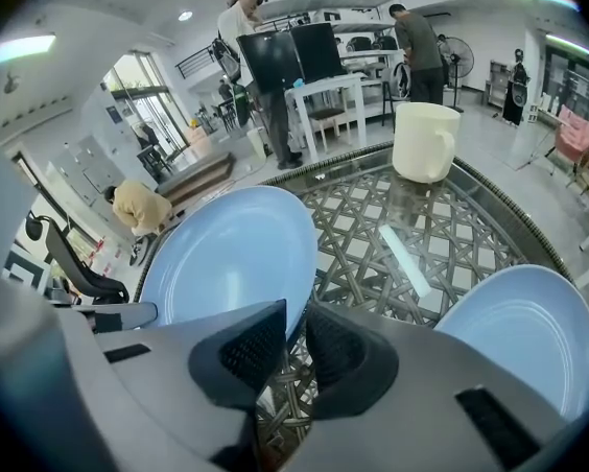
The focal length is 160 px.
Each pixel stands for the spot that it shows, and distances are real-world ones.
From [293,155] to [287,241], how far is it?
1798 mm

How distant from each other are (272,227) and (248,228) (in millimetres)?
37

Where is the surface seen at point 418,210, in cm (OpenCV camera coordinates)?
(15.7, -3.1, 16.7)

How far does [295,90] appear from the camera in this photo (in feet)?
2.870

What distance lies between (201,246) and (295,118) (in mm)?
2045

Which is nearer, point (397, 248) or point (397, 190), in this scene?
point (397, 248)

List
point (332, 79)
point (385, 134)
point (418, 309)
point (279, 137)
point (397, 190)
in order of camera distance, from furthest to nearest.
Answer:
point (385, 134)
point (279, 137)
point (332, 79)
point (397, 190)
point (418, 309)

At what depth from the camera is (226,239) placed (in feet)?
0.651

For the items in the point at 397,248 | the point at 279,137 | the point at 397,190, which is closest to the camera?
the point at 397,248

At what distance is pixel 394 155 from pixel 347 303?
20.6 cm

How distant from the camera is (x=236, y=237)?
0.635 ft

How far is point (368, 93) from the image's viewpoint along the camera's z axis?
185.8 centimetres

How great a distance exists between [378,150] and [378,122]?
92.76 inches

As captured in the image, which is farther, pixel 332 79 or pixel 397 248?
pixel 332 79

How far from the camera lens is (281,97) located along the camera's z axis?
3.424 feet

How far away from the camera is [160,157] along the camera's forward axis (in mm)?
2884

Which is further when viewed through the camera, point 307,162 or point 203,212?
point 307,162

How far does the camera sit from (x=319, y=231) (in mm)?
196

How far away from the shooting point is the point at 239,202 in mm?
204

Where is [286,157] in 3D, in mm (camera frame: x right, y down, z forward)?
(-87, -834, 1549)

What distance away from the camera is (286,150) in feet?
4.900

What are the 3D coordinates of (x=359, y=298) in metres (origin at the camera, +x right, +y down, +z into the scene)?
(0.061, 0.059, 0.137)

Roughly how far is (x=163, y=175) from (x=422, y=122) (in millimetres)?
4394
